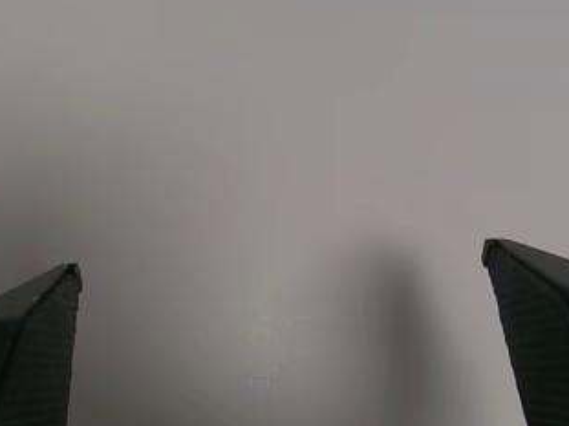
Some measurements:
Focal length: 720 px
Estimate depth: the spot at pixel column 511, row 377.
[A] 0.146 m [B] 0.247 m

A

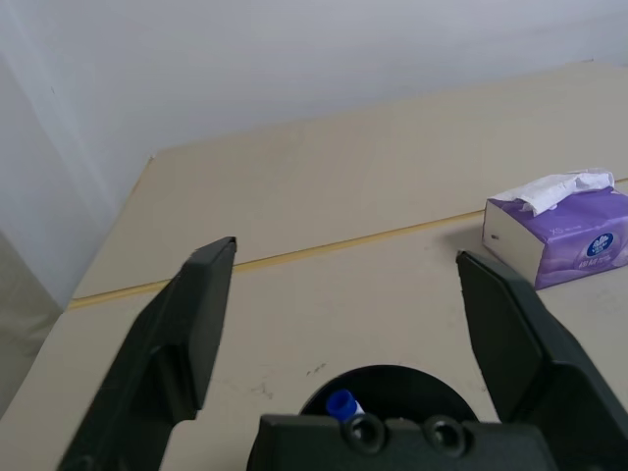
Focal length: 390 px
Estimate depth: the spot at pixel column 504, row 292.
[A] 0.153 m [B] 0.097 m [C] 0.062 m

B

